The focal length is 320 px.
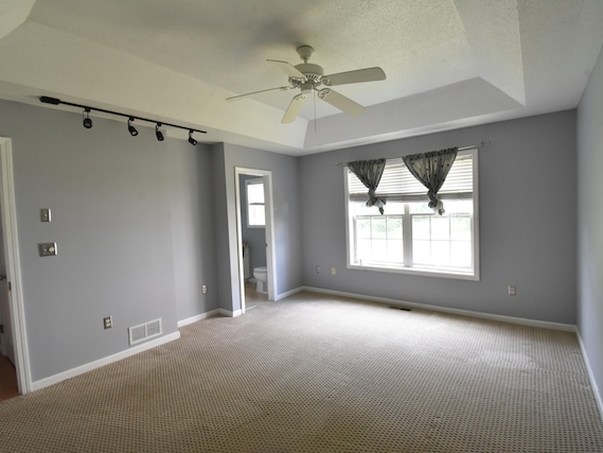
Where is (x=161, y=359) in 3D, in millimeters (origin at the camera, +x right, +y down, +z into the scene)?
(-1421, 1348, 3315)

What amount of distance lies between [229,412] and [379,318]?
94.0 inches

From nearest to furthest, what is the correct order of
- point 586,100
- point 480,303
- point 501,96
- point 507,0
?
point 507,0
point 586,100
point 501,96
point 480,303

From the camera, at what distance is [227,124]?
3757 millimetres

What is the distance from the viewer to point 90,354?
3.14 meters

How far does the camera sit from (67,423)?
2.35 metres

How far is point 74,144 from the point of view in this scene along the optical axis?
3.02 meters

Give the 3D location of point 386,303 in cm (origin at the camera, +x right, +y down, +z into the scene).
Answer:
(127, 116, 479)

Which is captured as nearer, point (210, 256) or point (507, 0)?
point (507, 0)

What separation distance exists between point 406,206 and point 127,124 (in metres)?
3.62

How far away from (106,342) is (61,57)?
8.32 feet

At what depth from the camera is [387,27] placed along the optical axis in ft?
7.65

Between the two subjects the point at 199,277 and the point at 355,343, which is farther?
the point at 199,277

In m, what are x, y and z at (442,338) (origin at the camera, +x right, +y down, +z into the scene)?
(1.55, 1.23, 3.49)

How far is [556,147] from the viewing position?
3.43 metres

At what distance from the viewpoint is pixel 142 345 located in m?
3.52

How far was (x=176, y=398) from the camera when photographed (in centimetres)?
259

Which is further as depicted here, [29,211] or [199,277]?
[199,277]

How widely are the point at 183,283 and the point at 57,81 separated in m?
2.58

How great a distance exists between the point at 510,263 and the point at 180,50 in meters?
4.11

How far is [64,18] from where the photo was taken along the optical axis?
7.14 feet

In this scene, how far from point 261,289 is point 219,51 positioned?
4.10 m

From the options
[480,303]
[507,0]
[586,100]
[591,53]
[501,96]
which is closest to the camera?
[507,0]
